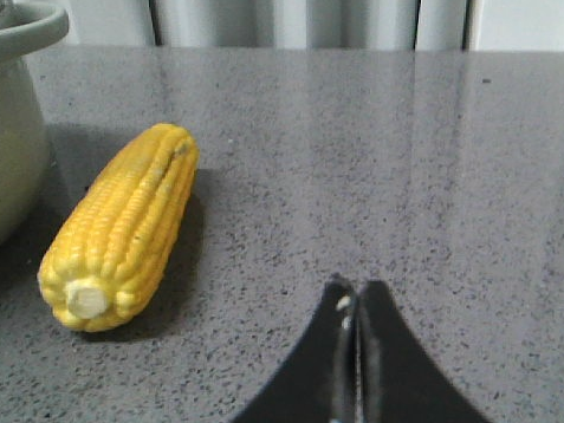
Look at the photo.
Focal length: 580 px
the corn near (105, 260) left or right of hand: left
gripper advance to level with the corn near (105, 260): 4.4 in
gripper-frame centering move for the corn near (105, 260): left: 4.0 in, then down: 1.9 in
